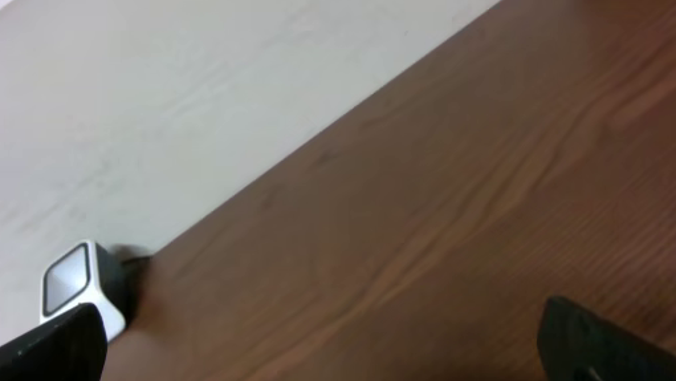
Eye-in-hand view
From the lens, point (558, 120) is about 0.370 m away.
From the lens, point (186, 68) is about 0.533 m away.
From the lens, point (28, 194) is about 0.534 m away.
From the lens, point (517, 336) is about 0.252 m away.
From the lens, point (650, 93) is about 0.337 m away.
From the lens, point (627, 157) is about 0.304 m away.
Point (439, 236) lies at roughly 0.343 m from the camera.
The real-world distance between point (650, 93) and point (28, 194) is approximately 0.674 m.
